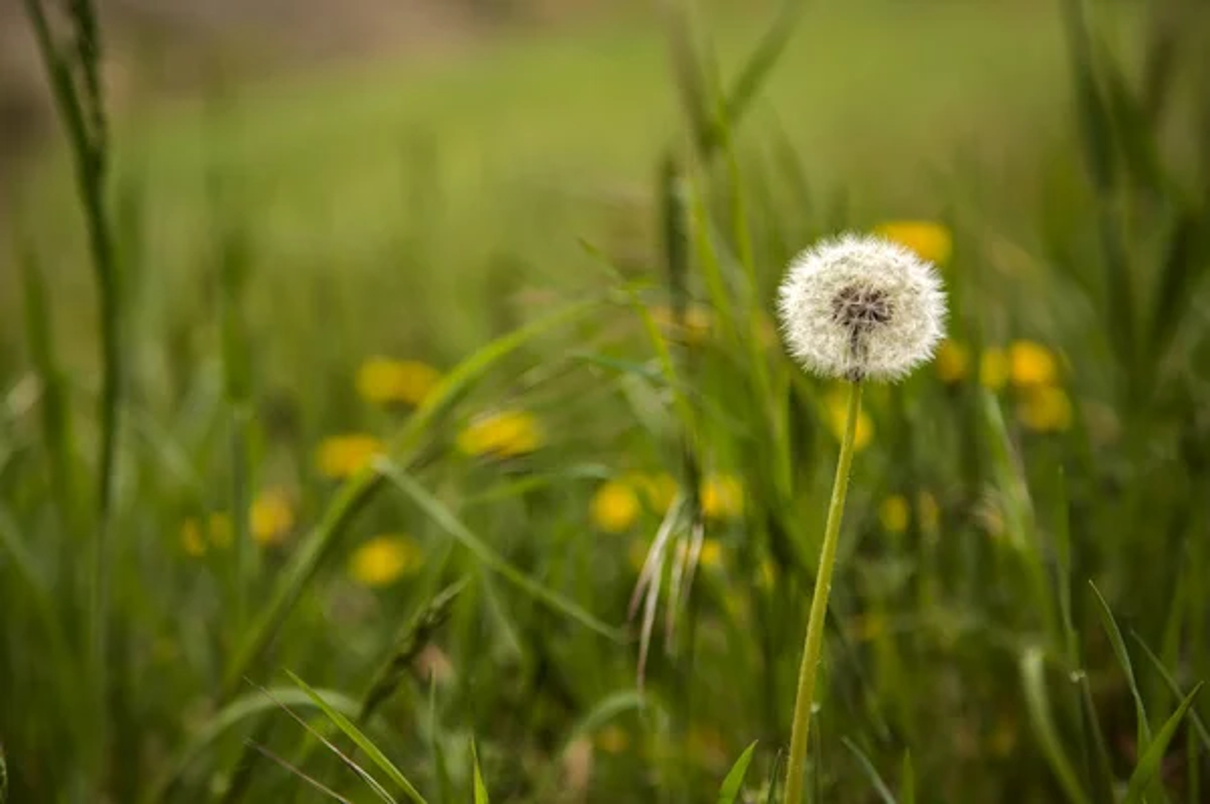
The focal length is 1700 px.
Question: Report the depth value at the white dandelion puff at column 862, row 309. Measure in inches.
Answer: 15.5 inches.

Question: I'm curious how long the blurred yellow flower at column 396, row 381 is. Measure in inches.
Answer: 1.6 inches.

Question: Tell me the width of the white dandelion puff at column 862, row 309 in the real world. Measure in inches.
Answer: 1.5 inches.

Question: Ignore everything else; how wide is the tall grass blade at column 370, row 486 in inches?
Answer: 0.3 inches.

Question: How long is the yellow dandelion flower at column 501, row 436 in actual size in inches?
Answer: 1.4 inches.

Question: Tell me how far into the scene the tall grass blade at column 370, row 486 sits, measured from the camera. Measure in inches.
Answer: 20.4 inches.

